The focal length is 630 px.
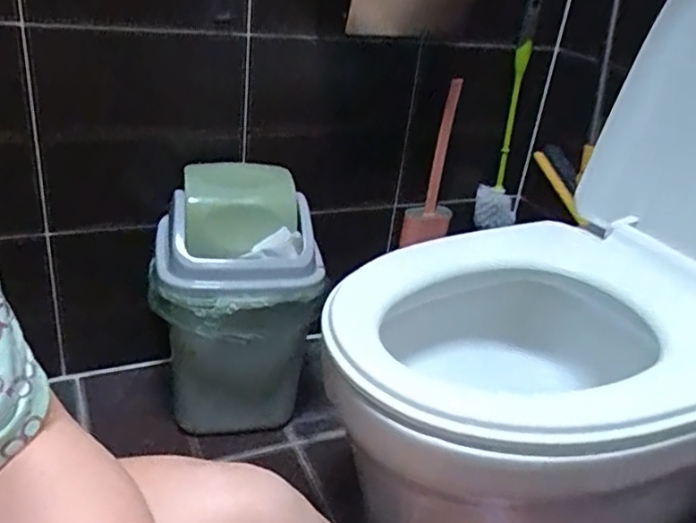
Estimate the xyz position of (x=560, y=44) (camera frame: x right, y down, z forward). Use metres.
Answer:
(0.435, -0.444, 1.291)

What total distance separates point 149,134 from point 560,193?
30.23 inches

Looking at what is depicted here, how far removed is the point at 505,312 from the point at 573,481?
35.0cm

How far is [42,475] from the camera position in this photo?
319mm

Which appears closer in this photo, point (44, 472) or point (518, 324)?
point (44, 472)

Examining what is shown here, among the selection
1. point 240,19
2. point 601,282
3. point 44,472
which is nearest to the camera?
point 44,472

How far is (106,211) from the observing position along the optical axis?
1044 mm

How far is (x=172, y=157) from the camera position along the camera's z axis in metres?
1.017

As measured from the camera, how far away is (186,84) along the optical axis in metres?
0.981

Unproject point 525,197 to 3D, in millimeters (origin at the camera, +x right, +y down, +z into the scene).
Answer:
(386, -139, 1370)

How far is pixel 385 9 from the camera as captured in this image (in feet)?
3.357

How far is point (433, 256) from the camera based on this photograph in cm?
77.4

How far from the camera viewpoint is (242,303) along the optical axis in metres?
0.853

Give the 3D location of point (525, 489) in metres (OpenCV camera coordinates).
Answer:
(0.149, 0.192, 0.531)

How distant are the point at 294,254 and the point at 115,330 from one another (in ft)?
1.359

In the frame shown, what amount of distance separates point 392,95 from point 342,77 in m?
0.110

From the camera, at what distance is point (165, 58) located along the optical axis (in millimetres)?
970

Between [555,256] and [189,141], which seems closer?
[555,256]

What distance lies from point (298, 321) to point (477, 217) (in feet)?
1.978

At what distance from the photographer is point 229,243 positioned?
36.88 inches

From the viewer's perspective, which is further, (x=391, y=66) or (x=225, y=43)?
(x=391, y=66)

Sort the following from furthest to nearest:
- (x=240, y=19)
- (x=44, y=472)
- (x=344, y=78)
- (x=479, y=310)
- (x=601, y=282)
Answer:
(x=344, y=78) > (x=240, y=19) > (x=479, y=310) > (x=601, y=282) > (x=44, y=472)

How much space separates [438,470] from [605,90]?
0.734 metres
